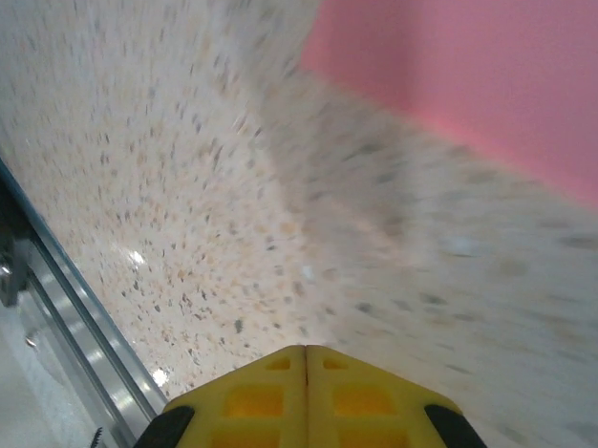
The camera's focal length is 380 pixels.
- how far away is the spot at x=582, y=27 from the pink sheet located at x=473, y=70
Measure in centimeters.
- 1.7 cm.
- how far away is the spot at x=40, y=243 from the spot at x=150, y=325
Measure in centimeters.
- 12.1 cm.
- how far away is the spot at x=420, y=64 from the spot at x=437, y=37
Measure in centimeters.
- 0.6 cm.
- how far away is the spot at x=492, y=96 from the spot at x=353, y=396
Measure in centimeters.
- 6.4 cm.
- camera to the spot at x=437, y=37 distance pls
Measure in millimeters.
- 76 mm.
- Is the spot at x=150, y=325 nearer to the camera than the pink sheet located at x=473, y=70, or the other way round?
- The pink sheet located at x=473, y=70.
